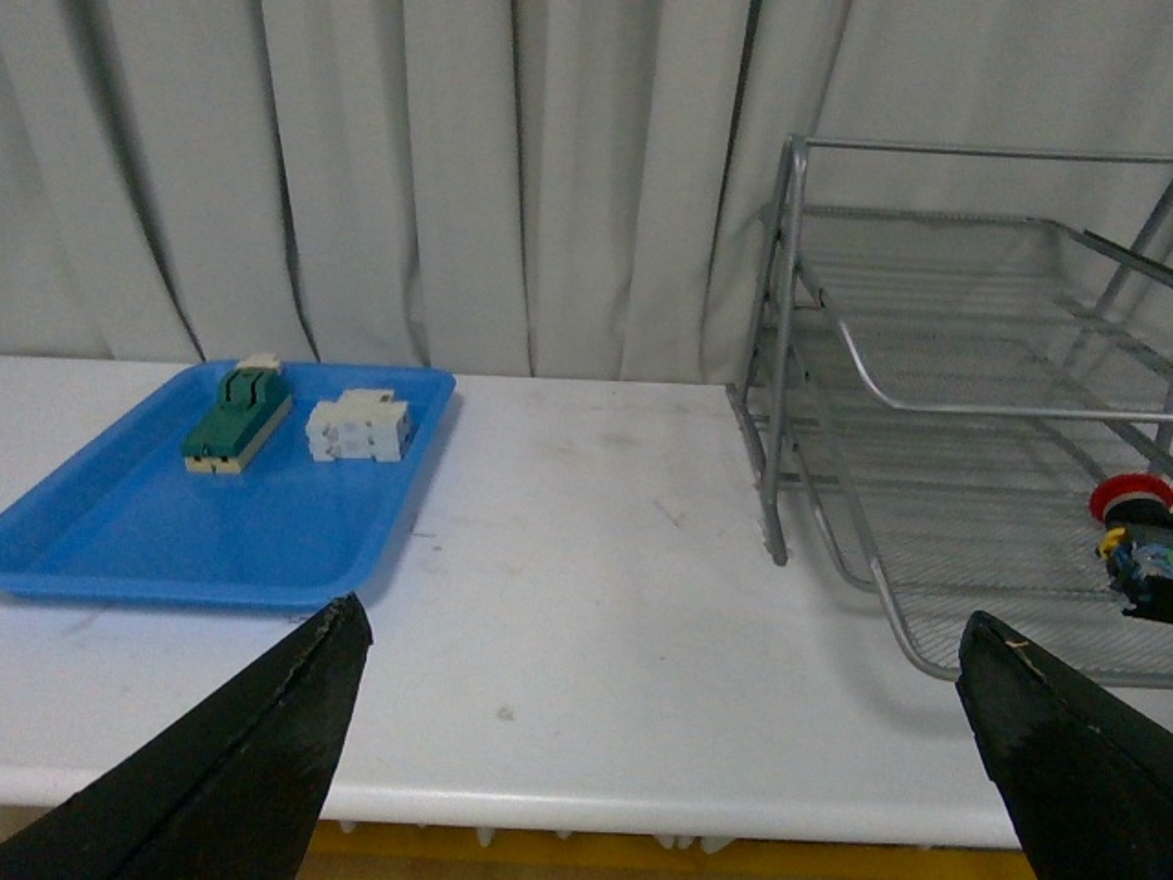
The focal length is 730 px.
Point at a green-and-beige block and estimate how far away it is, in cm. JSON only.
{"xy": [233, 413], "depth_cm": 62.1}
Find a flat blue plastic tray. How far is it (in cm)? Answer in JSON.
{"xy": [129, 534], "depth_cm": 52.6}
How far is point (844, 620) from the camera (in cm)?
46.9
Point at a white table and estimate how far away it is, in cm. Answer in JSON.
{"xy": [587, 534], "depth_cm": 54.0}
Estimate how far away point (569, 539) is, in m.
0.54
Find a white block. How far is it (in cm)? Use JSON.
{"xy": [358, 424], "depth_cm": 59.8}
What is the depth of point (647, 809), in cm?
35.8
